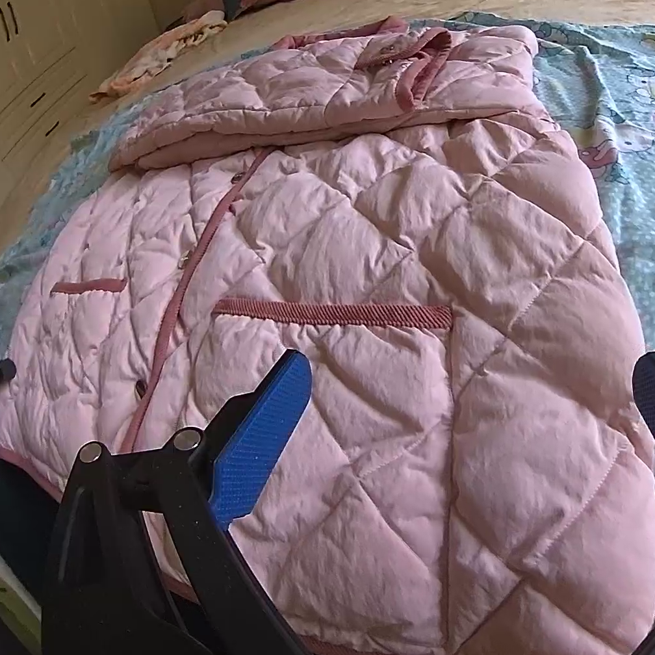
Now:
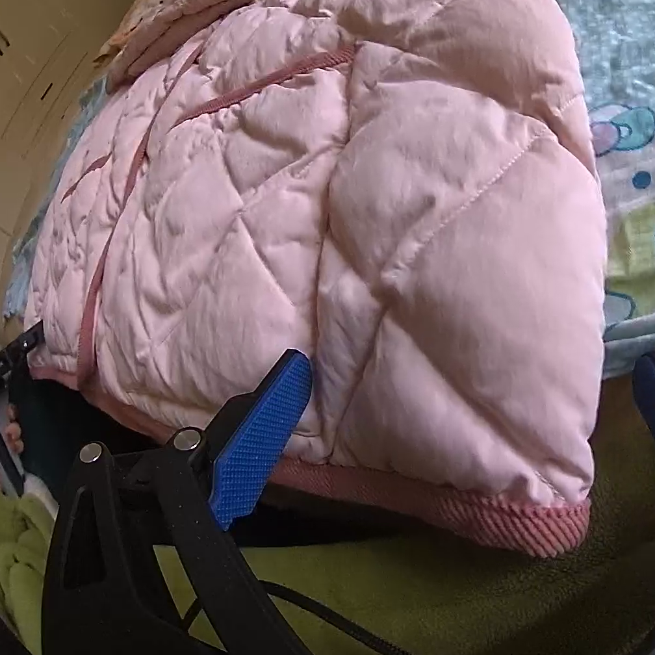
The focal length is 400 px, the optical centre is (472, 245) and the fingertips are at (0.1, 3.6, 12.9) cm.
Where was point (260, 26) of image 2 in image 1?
[322, 216]
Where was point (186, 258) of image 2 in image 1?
[286, 498]
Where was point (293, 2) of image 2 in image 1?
[354, 192]
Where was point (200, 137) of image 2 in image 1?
[270, 352]
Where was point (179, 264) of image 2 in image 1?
[278, 502]
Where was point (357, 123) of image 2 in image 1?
[471, 413]
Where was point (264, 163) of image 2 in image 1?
[372, 428]
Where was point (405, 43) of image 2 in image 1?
[507, 329]
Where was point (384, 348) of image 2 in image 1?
[528, 606]
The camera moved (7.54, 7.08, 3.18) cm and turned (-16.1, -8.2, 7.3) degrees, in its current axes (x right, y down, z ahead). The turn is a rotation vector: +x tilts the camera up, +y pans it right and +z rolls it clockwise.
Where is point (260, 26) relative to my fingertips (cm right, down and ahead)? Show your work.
In image 1: (322, 216)
Lens distortion: too large to triangulate
Estimated depth ≈ 21.4 cm
Right of the camera ≈ -14.5 cm
Down from the camera ≈ -15.0 cm
Offset = (right, down, depth) − fingertips = (-14.5, -15.0, 21.4) − (0.1, 3.6, 12.9) = (-14.6, -18.6, 8.5) cm
Would the fingertips close on that exact spot? no
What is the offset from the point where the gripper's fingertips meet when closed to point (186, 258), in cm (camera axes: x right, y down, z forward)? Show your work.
In image 1: (286, 498)
Lens distortion: too large to triangulate
Estimated depth ≈ 14.0 cm
Right of the camera ≈ -12.4 cm
Down from the camera ≈ 0.5 cm
Offset = (right, down, depth) − fingertips = (-12.4, 0.5, 14.0) − (0.1, 3.6, 12.9) = (-12.5, -3.1, 1.1) cm
Would the fingertips close on that exact spot? no
